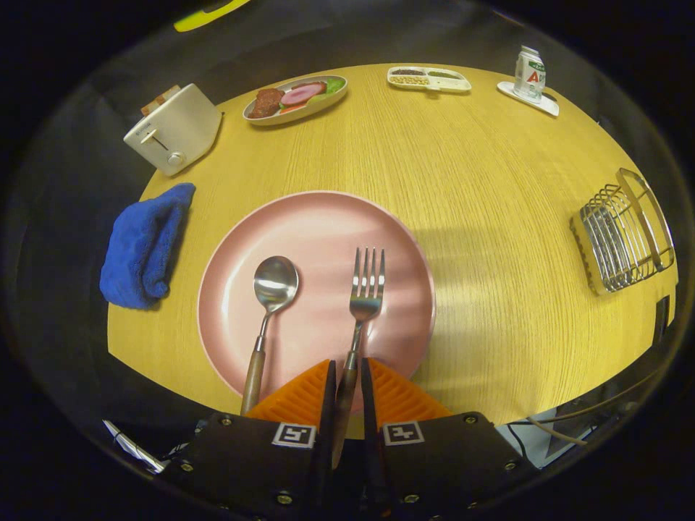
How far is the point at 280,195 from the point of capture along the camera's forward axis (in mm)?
246

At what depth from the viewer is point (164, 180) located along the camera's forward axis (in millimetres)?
351

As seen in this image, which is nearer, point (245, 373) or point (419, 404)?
point (419, 404)

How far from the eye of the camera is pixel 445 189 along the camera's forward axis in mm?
208

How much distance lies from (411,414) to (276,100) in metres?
0.505

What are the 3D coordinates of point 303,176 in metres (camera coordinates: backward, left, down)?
(-0.252, 0.050, -0.110)

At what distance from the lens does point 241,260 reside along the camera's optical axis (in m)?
0.214

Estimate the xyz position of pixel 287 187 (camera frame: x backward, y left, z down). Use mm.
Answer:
(-250, 68, -94)

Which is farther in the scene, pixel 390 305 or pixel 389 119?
pixel 389 119

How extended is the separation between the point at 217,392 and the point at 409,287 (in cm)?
21.7

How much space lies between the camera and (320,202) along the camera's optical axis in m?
0.201

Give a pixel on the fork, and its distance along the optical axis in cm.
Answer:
(364, 304), 17.0 cm

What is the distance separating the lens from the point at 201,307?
18.6 cm

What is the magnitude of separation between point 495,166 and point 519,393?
0.261m

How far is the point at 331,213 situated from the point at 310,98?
0.256 metres

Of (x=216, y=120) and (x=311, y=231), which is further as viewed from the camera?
(x=216, y=120)

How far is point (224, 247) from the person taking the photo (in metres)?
0.205

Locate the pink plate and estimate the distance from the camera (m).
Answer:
[316,223], 0.210 m

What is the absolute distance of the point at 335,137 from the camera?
0.275 m
